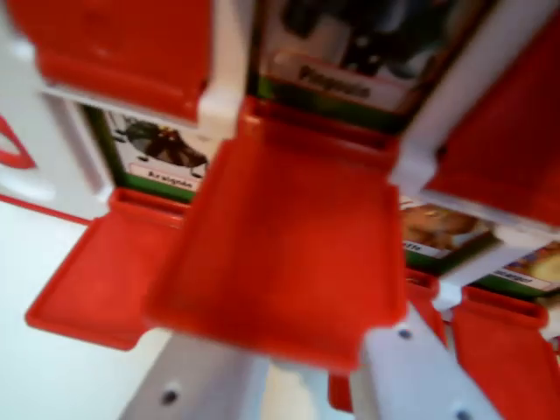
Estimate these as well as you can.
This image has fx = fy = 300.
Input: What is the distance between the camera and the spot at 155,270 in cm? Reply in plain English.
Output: From the viewpoint of this photo, the spot at 155,270 is 7.1 centimeters away.
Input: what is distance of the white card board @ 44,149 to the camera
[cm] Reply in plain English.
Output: From the look of it, the white card board @ 44,149 is 6.4 centimeters from the camera.
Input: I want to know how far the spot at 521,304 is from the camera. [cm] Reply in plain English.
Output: From where the picture was taken, the spot at 521,304 is about 8.2 centimeters away.
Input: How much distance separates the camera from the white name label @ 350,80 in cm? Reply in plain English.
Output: The white name label @ 350,80 is at a depth of 4.6 centimeters.
